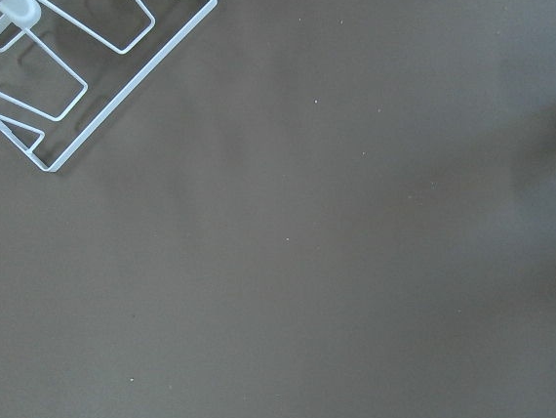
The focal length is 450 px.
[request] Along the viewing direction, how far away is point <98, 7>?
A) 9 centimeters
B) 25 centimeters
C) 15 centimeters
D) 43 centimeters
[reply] D)
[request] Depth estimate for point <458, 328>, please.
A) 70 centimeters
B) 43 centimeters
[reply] B)
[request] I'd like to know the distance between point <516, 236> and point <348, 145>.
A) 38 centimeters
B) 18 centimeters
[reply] B)
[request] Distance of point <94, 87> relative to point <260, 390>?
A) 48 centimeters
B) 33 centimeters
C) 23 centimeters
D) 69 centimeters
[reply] B)
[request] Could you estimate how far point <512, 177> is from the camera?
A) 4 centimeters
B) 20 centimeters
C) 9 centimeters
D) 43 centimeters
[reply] D)
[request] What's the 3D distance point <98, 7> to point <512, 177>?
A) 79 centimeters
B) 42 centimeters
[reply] B)
